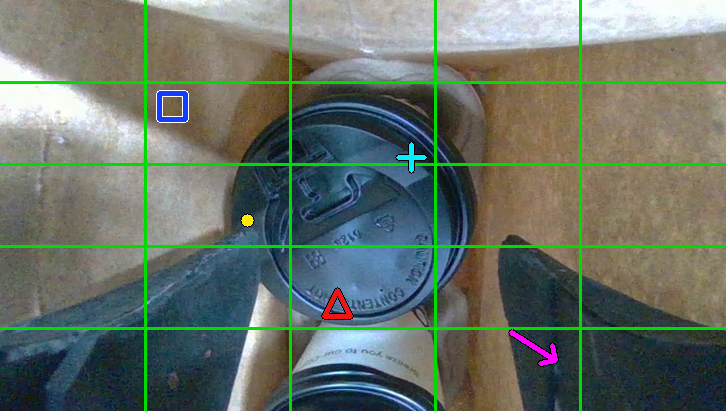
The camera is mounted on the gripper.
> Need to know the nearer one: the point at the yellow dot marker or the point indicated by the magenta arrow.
the point indicated by the magenta arrow
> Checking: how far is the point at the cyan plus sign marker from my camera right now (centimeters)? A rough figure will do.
15 centimetres
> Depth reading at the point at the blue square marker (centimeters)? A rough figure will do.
15 centimetres
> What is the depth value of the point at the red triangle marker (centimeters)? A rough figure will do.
17 centimetres
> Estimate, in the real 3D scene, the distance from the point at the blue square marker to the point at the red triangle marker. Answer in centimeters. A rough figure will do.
8 centimetres
